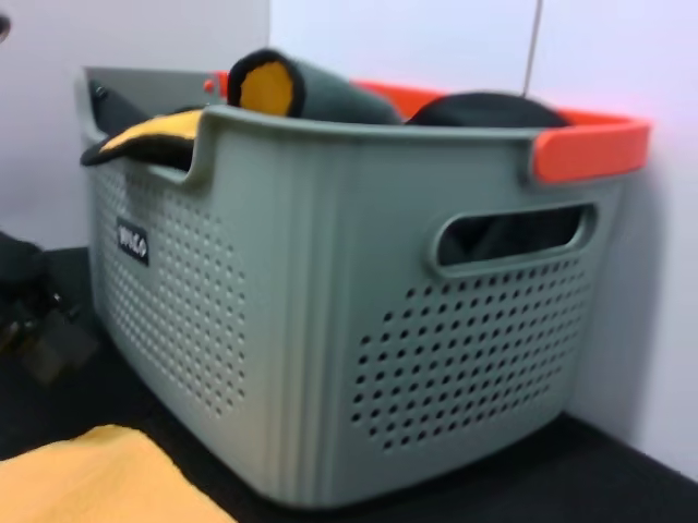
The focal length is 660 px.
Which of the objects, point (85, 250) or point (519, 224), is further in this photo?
point (85, 250)

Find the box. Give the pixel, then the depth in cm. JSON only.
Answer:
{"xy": [327, 305], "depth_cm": 28.2}

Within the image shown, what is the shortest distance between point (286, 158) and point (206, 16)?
1.738 ft

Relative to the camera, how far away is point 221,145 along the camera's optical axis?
28.8 cm

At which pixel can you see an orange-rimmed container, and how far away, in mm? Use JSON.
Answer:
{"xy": [588, 146], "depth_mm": 313}

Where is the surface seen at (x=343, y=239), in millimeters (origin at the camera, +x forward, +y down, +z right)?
(270, -10, -6)

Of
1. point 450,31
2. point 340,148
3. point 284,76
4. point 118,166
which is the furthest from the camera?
point 450,31

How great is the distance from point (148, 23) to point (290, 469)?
53.7 centimetres

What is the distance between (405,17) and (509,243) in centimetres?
32.0

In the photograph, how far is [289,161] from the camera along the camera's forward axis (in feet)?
0.857

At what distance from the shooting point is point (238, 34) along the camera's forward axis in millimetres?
750

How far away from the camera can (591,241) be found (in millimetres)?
371

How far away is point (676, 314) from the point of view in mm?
390

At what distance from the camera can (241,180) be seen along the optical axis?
286mm

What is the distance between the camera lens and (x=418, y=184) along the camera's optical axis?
10.77 inches

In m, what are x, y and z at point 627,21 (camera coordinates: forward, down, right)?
(0.398, -0.145, 0.162)

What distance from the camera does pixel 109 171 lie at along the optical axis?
1.373 feet

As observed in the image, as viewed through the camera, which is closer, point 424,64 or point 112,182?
point 112,182

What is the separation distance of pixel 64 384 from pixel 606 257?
35.6cm
